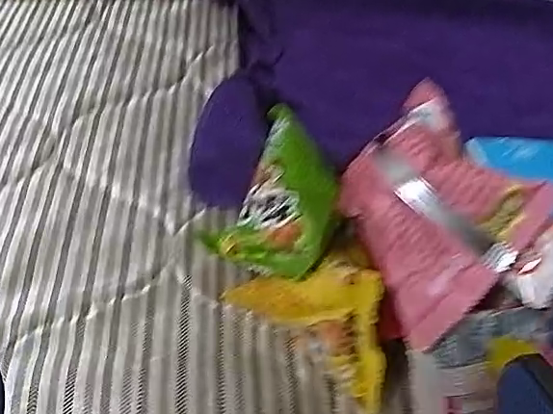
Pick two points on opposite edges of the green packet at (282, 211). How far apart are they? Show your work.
Actual size ≈ 6.3 cm
Opposite edges: (251, 271), (317, 147)
Size in the image = sqrt((317 - 251)^2 + (271 - 147)^2) = 140 px
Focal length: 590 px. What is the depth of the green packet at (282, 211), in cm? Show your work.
Depth = focal length * actual size / size in the image = 590 * 6.3 / 140 = 26.6 cm
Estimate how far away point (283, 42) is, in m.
0.42
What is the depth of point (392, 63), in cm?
41.5
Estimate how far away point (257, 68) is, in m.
0.37
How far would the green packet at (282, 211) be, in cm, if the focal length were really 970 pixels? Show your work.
Depth = focal length * actual size / size in the image = 970 * 6.3 / 140 = 43.6 cm
